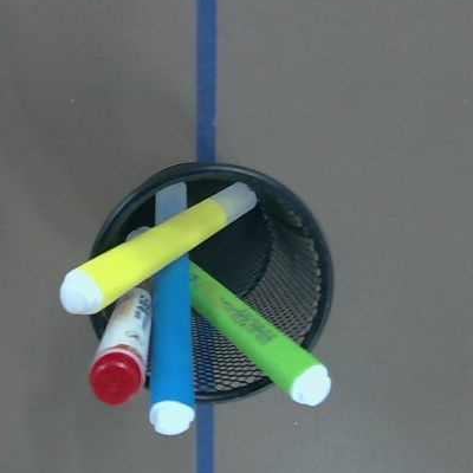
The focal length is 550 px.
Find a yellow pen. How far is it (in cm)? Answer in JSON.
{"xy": [157, 247], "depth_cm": 20.4}
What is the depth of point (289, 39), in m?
0.271
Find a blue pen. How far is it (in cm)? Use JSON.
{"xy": [172, 334], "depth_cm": 20.0}
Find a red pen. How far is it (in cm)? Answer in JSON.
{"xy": [122, 350], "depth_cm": 15.7}
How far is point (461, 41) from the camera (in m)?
0.274
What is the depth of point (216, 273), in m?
0.291
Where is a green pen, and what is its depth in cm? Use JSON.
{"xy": [258, 334], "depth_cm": 20.2}
